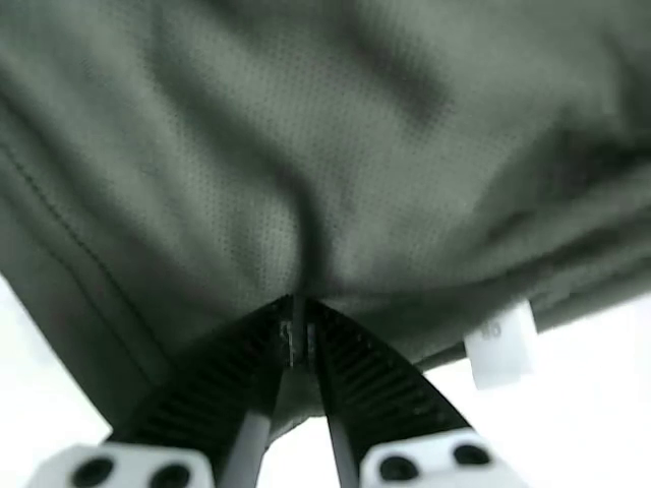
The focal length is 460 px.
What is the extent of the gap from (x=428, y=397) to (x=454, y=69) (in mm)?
72

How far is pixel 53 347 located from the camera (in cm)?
12.2

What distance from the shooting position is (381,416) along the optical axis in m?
0.084

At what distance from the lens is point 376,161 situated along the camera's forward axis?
114 millimetres

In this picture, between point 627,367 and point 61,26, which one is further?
point 627,367

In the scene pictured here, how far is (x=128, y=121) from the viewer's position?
112mm

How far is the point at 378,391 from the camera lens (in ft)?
0.295

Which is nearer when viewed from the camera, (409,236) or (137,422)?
(137,422)

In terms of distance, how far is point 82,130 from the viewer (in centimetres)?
11.2

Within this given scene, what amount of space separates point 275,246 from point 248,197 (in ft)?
0.047

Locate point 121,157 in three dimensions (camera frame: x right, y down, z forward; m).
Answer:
(-0.051, -0.021, 0.115)

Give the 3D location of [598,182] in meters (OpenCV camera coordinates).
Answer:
(0.075, -0.017, 0.126)

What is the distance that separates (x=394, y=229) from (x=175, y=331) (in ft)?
0.227

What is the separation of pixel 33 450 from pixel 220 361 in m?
0.083

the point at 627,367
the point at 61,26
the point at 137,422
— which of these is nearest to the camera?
the point at 137,422

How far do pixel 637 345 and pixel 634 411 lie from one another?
0.023 m

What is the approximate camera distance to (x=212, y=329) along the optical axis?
13.3cm

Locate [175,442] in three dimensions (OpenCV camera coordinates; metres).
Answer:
(-0.025, 0.033, 0.077)

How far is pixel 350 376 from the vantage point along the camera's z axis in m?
0.094

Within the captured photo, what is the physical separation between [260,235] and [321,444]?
7.1cm

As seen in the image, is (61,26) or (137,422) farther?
(61,26)

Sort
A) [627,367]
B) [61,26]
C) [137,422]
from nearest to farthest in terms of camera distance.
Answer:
[137,422] → [61,26] → [627,367]

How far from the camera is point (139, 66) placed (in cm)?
10.7
